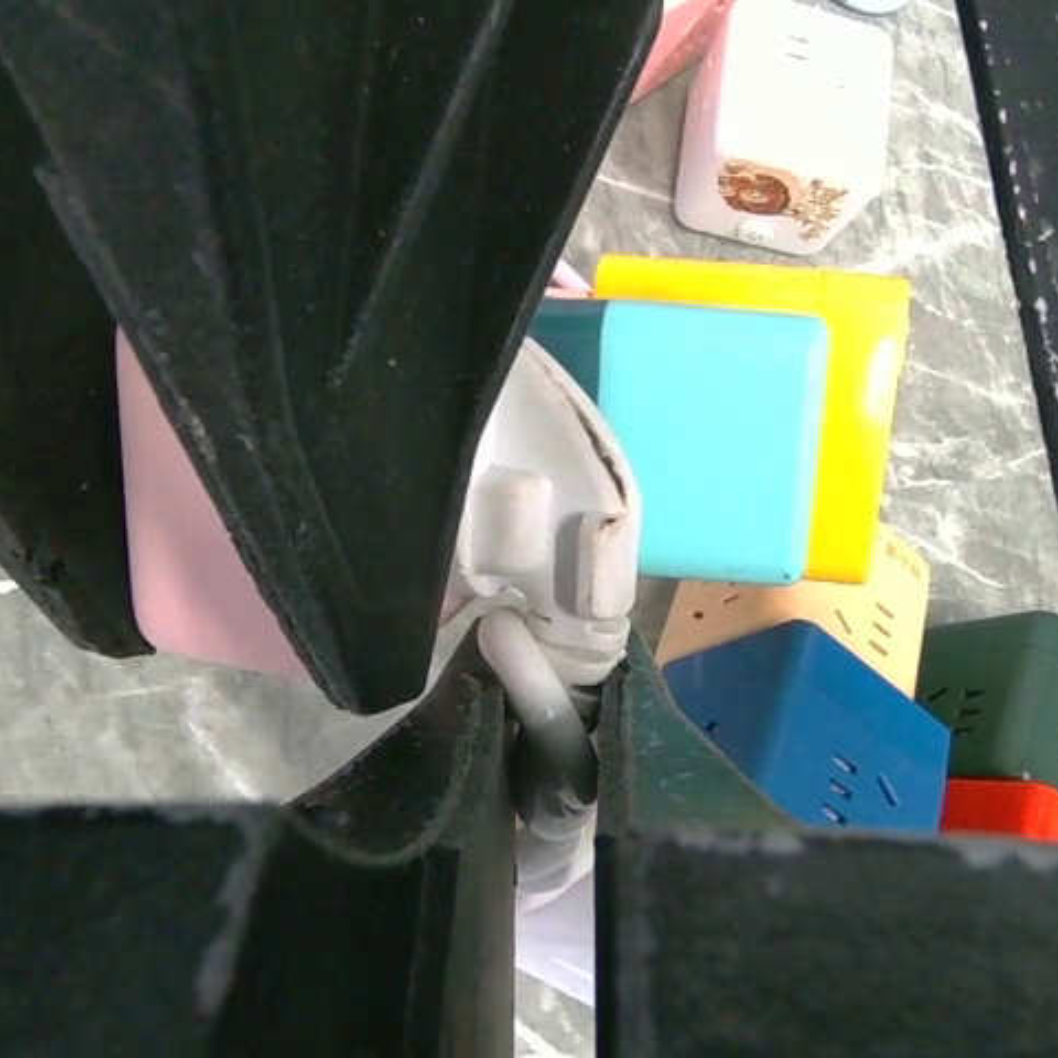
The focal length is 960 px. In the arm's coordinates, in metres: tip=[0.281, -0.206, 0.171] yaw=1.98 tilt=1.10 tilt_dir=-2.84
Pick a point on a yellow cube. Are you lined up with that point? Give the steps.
Yellow cube: at (858, 303)
Spot straight below the gripper: (573, 646)
Error right in the picture ≈ 0.048 m
Error up in the picture ≈ 0.060 m
Picture right, in the arm's axes = (cos(yaw), sin(yaw)) = (cos(1.98), sin(1.98)) = (-0.398, 0.917)
Picture up, in the arm's axes = (-sin(yaw), cos(yaw)) = (-0.917, -0.398)
Move = error right × picture right + error up × picture up = 0.048 × (-0.398, 0.917) + 0.060 × (-0.917, -0.398) = (-0.074, 0.020) m
Goal = tip + move = (0.281, -0.206) + (-0.074, 0.020) = (0.207, -0.186) m
Distance to move = √((-0.074)² + 0.020²) = 0.077 m
Lined up (within 0.02 m)? 0.077 ≥ 0.02, so no
